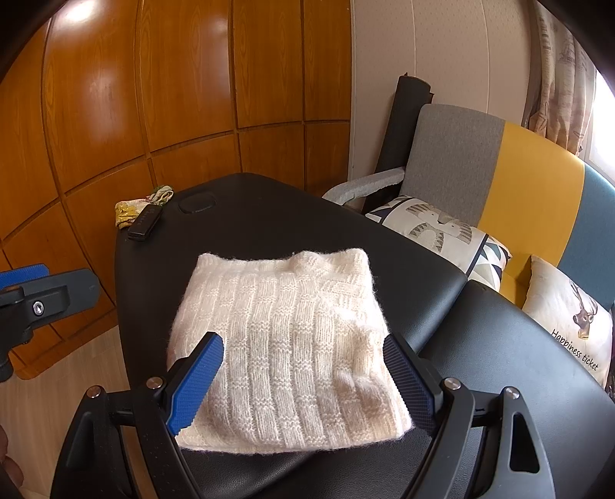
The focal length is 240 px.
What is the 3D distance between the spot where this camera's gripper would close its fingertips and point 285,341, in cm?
8.4

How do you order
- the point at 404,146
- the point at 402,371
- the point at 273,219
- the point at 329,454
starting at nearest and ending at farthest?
the point at 402,371 < the point at 329,454 < the point at 273,219 < the point at 404,146

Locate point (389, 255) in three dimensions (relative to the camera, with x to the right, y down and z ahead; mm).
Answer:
(164, -23, 425)

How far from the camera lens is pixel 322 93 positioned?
1.04 metres

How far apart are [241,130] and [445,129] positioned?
87.2cm

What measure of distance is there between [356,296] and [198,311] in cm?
17.2

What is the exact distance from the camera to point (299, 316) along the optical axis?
221mm

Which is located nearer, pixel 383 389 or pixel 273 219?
pixel 383 389

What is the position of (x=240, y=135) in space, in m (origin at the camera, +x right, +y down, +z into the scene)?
(-0.272, -0.586, 0.911)

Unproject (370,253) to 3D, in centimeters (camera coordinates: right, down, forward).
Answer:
(12.9, -2.6, 43.2)

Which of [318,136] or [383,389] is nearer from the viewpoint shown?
[383,389]

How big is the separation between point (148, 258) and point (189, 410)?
0.48m

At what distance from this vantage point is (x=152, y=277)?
39.5 cm

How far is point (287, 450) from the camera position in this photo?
15.5 centimetres

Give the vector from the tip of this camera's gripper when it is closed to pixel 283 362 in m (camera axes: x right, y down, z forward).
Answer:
(-0.017, 0.047, 0.064)

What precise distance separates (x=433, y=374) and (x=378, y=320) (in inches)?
6.39

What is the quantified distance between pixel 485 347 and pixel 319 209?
47.8 cm

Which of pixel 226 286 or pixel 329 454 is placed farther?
pixel 226 286

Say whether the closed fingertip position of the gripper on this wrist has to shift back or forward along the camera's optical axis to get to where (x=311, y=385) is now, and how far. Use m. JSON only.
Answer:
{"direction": "forward", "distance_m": 0.052}

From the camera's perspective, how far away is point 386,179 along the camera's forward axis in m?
0.85

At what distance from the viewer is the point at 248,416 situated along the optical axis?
0.508 feet

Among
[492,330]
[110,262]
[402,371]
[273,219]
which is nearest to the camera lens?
[402,371]

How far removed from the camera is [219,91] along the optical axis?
72.8 centimetres

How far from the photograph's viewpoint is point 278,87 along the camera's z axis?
87.9 cm

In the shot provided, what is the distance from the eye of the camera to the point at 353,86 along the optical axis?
3.694 ft

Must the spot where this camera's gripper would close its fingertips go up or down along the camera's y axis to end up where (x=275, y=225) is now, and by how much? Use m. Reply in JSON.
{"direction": "up", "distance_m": 0.130}

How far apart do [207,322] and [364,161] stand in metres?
1.47
